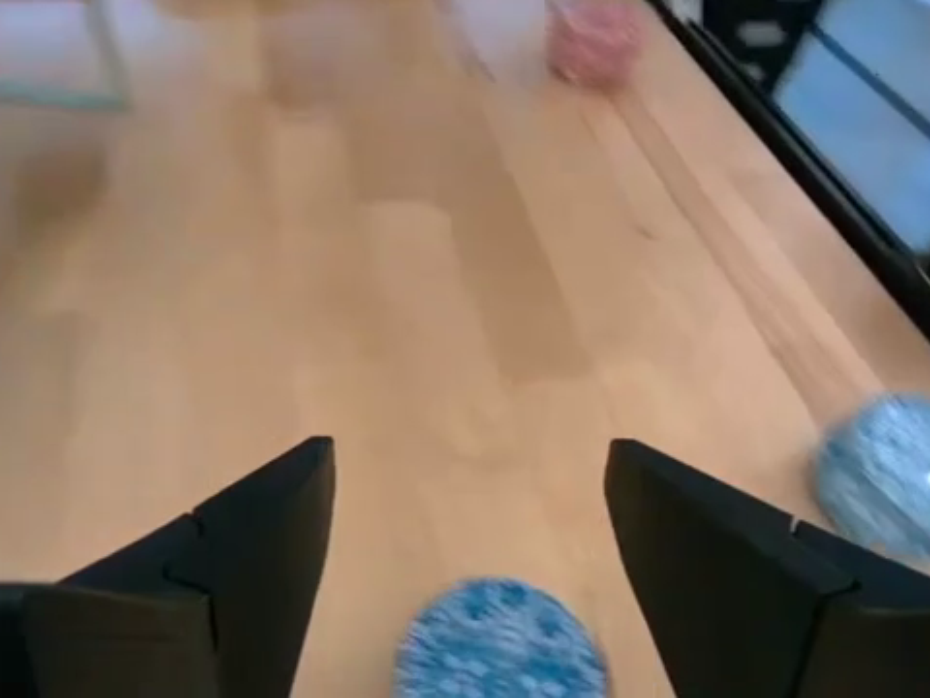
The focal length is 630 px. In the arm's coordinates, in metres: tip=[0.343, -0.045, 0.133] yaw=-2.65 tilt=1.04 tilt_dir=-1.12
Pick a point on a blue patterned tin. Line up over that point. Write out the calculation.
Blue patterned tin: pixel (502, 640)
Going straight down, the gripper lands at: (421, 638)
Error right in the picture ≈ 0.025 m
Error up in the picture ≈ -0.001 m
Picture right, in the arm's axes = (cos(yaw), sin(yaw)) = (cos(-2.65), sin(-2.65)) = (-0.882, -0.472)
Picture up, in the arm's axes = (-sin(yaw), cos(yaw)) = (0.472, -0.882)
Move = error right * picture right + error up * picture up = 0.025 * (-0.882, -0.472) + (-0.001) * (0.472, -0.882) = (-0.023, -0.011) m
Goal = tip + move = (0.343, -0.045) + (-0.023, -0.011) = (0.320, -0.056) m
Distance to move = sqrt((-0.023)^2 + (-0.011)^2) = 0.025 m
Lined up before the move (within 0.02 m)? 0.025 >= 0.02, so no
